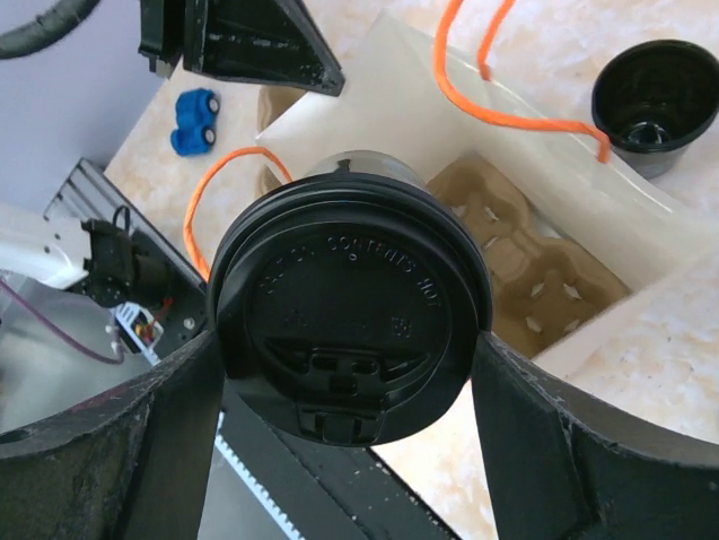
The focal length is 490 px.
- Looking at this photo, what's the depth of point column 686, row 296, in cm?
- 42 centimetres, roughly.
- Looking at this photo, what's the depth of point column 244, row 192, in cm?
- 65 centimetres, roughly.
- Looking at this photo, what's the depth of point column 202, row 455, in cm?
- 12 centimetres, roughly.
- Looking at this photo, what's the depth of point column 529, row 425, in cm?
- 10 centimetres, roughly.
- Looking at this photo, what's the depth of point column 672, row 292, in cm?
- 42 centimetres, roughly.
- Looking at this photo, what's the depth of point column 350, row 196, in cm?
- 13 centimetres, roughly.
